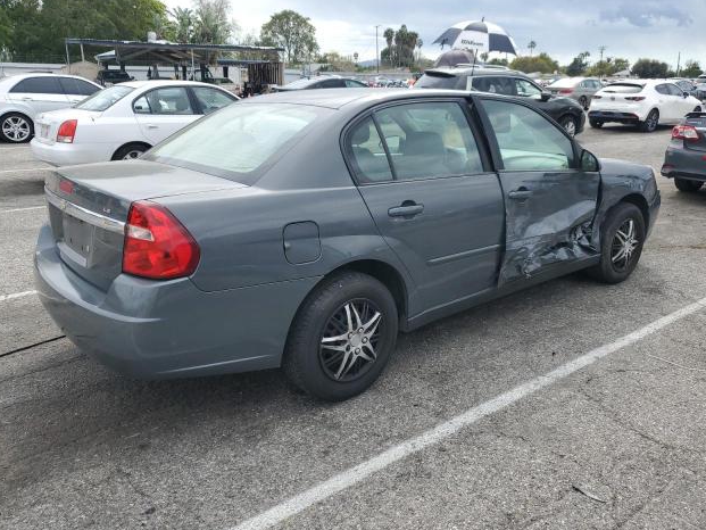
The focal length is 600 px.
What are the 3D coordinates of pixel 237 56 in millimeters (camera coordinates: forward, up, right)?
(43108, 14939, -8304)

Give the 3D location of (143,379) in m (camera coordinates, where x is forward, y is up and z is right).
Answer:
(2.64, -0.50, -0.92)

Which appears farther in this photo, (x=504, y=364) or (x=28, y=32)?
(x=28, y=32)

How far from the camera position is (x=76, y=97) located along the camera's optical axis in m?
13.4

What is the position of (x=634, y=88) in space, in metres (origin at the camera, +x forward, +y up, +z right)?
(17.80, 5.22, 8.32)

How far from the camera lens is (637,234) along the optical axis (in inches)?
196

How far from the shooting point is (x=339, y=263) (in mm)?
2930

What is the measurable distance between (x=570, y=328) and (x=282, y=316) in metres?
2.26

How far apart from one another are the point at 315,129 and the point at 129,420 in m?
1.74

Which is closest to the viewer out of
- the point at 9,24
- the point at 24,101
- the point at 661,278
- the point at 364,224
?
the point at 364,224

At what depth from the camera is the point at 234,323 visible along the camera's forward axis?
8.82 ft

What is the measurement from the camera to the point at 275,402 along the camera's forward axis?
3185 mm

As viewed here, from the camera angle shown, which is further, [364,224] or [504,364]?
[504,364]

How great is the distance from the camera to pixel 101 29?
156ft

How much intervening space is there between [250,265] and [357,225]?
24.3 inches

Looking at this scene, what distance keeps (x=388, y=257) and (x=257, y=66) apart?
2684 centimetres

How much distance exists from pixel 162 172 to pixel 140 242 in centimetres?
76

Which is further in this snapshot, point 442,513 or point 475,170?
point 475,170

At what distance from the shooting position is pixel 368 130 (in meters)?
3.28

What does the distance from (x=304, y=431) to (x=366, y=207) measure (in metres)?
1.15

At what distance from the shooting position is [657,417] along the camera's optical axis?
306cm

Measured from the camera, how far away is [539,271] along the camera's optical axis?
4117mm

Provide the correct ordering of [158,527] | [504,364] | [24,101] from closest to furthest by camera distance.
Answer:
1. [158,527]
2. [504,364]
3. [24,101]
